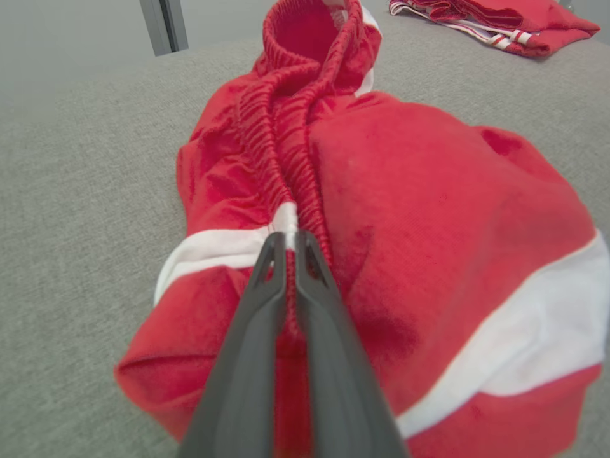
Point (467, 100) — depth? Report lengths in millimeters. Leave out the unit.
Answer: 226
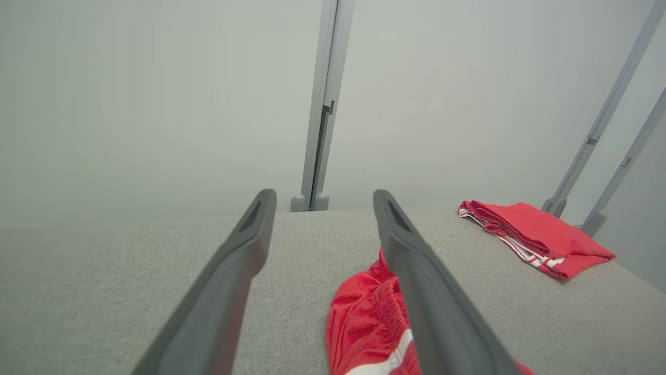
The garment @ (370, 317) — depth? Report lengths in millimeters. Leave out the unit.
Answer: 202
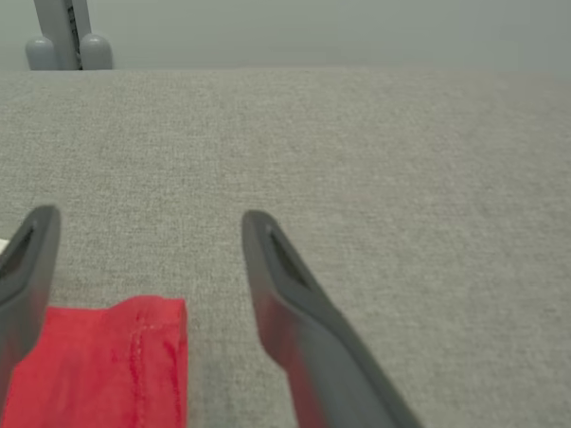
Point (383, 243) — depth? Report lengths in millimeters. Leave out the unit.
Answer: 211
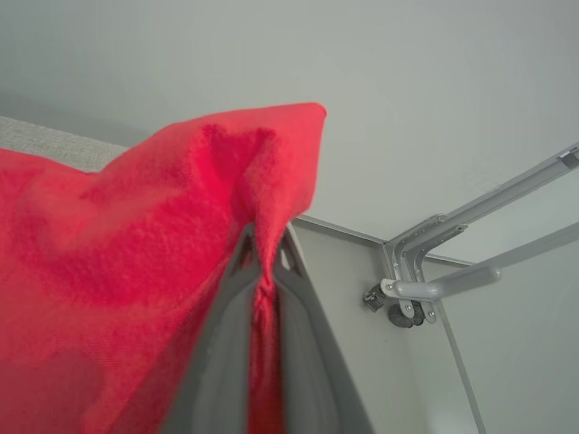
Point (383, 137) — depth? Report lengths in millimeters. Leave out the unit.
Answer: 545
